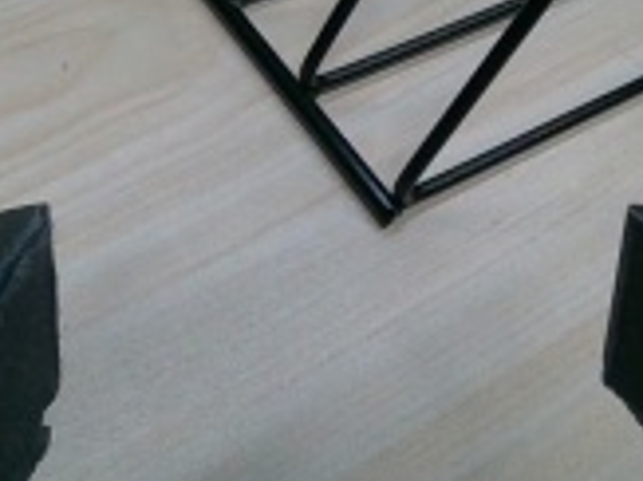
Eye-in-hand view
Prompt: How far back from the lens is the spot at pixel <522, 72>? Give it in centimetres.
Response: Roughly 19.5 cm.

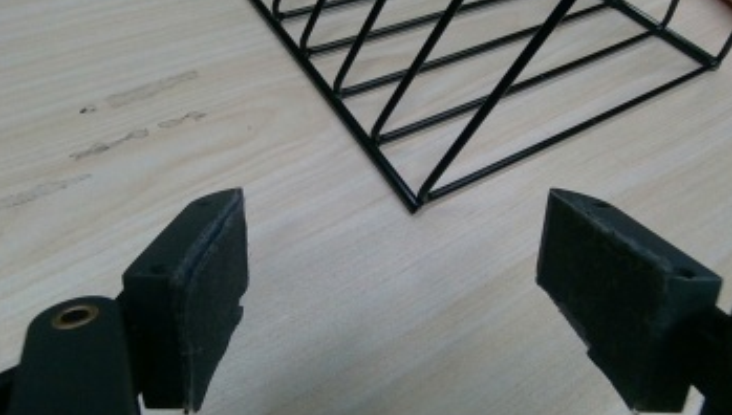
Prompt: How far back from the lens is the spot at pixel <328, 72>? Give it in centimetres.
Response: Roughly 21.2 cm.

